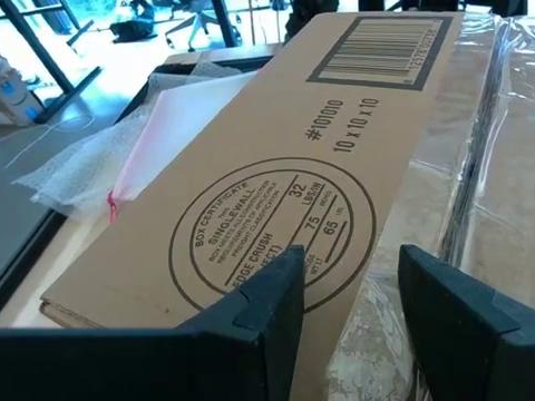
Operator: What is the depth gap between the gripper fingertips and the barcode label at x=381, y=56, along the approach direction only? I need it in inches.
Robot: ~5.6 in.
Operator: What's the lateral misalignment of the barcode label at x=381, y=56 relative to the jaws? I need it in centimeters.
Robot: 3.1 cm right.
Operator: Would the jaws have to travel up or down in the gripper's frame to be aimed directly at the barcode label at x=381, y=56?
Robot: Up.
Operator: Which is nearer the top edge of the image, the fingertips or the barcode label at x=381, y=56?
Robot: The barcode label at x=381, y=56.
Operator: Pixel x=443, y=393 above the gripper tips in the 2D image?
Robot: No.
